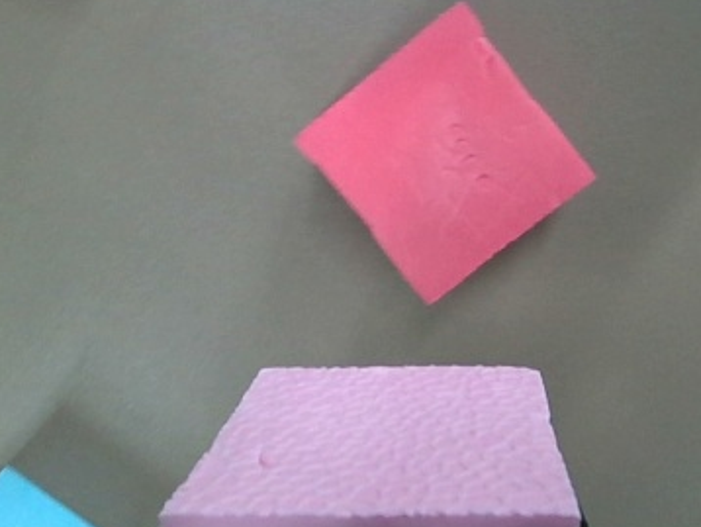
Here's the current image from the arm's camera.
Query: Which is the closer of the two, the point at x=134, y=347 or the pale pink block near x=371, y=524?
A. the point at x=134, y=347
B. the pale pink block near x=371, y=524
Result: B. the pale pink block near x=371, y=524
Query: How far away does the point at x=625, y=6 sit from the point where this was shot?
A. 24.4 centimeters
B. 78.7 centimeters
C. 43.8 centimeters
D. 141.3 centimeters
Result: A. 24.4 centimeters
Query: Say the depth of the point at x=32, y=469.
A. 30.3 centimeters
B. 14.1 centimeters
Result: A. 30.3 centimeters
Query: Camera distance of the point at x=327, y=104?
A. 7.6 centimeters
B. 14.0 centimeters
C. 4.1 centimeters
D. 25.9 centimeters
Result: D. 25.9 centimeters
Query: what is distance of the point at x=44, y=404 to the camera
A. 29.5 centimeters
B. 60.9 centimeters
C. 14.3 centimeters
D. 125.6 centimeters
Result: A. 29.5 centimeters
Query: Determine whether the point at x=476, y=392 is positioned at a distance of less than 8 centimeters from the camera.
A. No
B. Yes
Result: A. No
